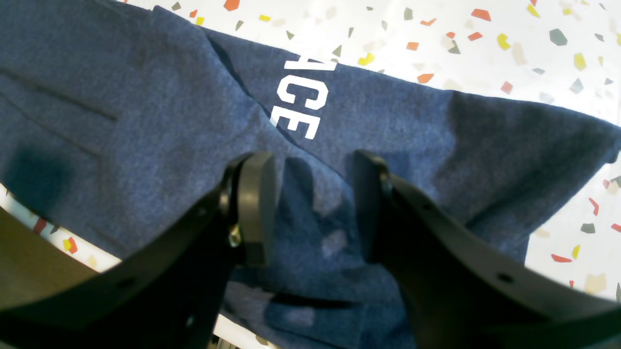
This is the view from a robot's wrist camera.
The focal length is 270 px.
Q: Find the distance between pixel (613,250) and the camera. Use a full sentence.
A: The distance from the camera to pixel (613,250) comes out to 6.8 in.
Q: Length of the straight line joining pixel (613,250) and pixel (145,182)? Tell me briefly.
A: The distance separating pixel (613,250) and pixel (145,182) is roughly 12.1 in.
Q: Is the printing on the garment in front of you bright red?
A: No, the printing on it is white.
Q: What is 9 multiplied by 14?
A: 126
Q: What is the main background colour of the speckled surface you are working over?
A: The speckled surface is mainly white.
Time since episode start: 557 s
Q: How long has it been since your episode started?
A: 557 s
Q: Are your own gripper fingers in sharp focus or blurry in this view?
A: Blurry
